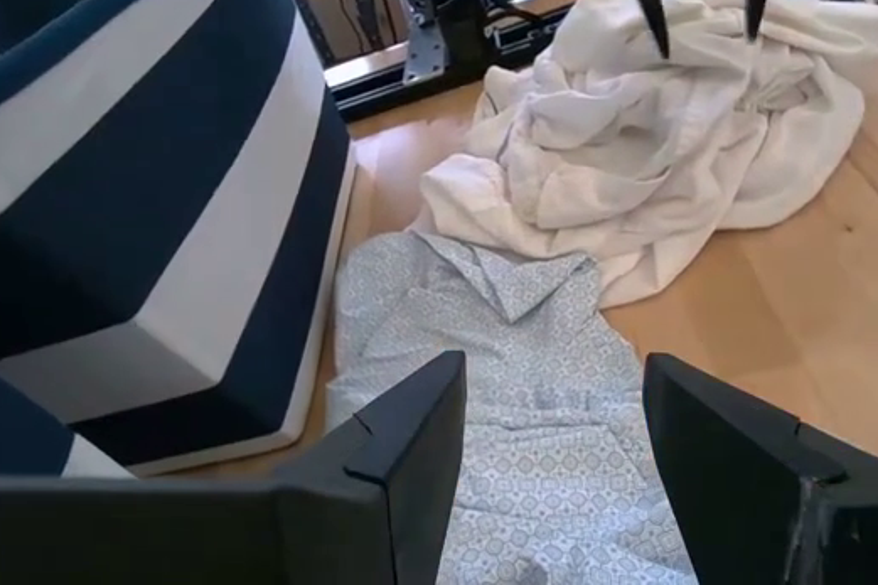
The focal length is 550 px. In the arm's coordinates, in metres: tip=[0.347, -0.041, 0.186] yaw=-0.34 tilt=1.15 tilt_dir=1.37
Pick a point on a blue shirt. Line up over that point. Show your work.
Blue shirt: pixel (536, 398)
Where the gripper would land: below the image
Offset right in the image ≈ -0.041 m
Offset up in the image ≈ 0.116 m
Image right, in the arm's axes = (cos(yaw), sin(yaw)) = (cos(-0.34), sin(-0.34)) = (0.943, -0.333)
Image up, in the arm's axes = (-sin(yaw), cos(yaw)) = (0.333, 0.943)
Move = offset right × image right + offset up × image up = -0.041 × (0.943, -0.333) + 0.116 × (0.333, 0.943) = (0.000, 0.123) m
Target = tip + move = (0.347, -0.041) + (0.000, 0.123) = (0.347, 0.082) m
Length of the move = √(0.000² + 0.123²) = 0.123 m
Lined up already (within 0.02 m)? 0.123 ≥ 0.02, so no
